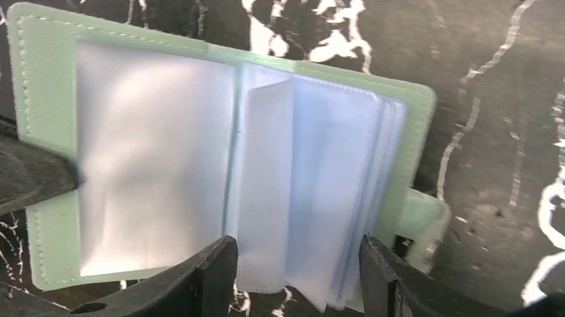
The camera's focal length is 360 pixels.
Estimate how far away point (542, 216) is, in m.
0.145
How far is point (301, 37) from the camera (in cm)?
14.9
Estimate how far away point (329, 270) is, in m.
0.160
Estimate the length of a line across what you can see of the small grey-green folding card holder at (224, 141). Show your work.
Physical size ≈ 13.5 cm
Edges: (42, 147), (413, 174)
Size in pixels = √((413 − 42)² + (174 − 147)²) = 372 px
